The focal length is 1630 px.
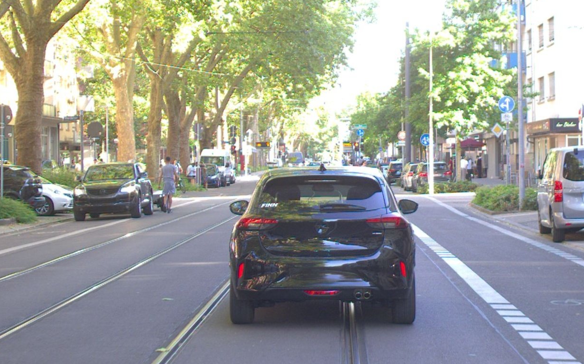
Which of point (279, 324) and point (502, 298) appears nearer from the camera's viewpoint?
point (279, 324)

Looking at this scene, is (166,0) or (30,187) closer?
(30,187)

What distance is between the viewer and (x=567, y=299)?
722 inches

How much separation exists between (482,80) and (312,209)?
64.6 meters

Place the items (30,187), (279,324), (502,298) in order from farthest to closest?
(30,187)
(502,298)
(279,324)

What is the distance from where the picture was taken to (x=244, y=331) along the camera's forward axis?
47.5 ft

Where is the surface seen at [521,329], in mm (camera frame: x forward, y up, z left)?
(14875, -1348, -2098)

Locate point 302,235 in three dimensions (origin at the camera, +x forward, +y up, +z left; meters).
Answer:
(14.14, -0.46, -0.09)

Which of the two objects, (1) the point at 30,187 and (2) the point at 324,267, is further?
(1) the point at 30,187

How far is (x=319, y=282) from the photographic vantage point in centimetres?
1400

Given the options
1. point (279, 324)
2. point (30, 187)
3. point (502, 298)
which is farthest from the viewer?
point (30, 187)

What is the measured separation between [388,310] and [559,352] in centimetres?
179

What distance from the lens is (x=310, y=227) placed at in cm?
1404

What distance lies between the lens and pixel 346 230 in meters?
14.1

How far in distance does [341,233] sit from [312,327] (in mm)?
1256

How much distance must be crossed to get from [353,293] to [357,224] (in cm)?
60

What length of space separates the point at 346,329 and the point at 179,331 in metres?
1.49

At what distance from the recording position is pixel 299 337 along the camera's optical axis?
1405cm

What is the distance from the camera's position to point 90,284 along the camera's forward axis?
20312 mm

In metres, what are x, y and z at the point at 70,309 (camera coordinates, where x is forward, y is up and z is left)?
(17.32, -1.34, 2.34)

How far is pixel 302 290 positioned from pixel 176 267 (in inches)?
364

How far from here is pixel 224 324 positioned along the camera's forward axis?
49.6 ft

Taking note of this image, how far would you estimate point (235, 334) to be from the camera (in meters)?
14.2
